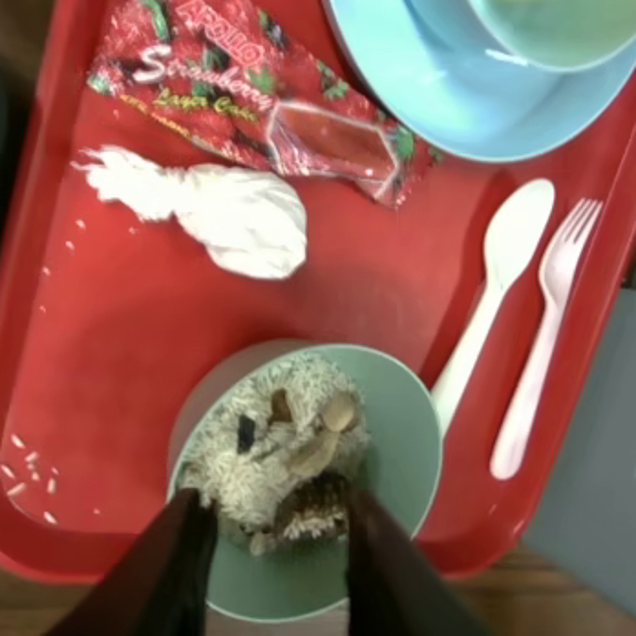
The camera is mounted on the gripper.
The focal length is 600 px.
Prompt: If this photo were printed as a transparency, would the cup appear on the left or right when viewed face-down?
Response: Left.

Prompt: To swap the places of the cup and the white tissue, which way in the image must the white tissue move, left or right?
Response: Right.

